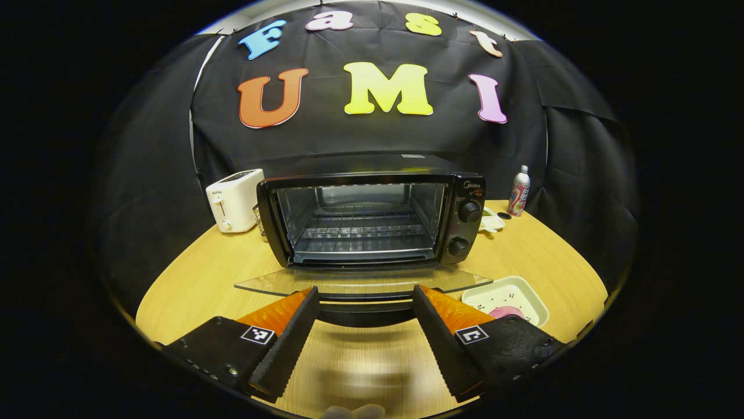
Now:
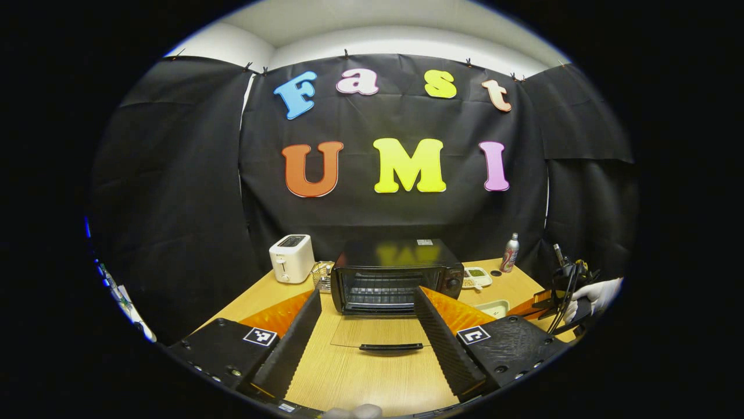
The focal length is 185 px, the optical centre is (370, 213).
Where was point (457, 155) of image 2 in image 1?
[444, 82]
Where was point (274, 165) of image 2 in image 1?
[228, 102]
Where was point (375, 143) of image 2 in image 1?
[346, 67]
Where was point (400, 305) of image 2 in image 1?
[381, 255]
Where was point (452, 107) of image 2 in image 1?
[437, 42]
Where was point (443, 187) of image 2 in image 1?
[429, 110]
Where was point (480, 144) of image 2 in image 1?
[470, 76]
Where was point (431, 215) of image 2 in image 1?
[416, 140]
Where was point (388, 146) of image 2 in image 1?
[362, 69]
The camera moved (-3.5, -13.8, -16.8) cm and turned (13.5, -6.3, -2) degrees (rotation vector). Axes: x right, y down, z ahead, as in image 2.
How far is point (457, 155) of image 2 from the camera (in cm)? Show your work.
In image 1: (444, 82)
Lens distortion: too large to triangulate
Depth by eye ≈ 76.8 cm
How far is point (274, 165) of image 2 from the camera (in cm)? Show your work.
In image 1: (228, 102)
Lens distortion: too large to triangulate
Depth by eye ≈ 78.0 cm
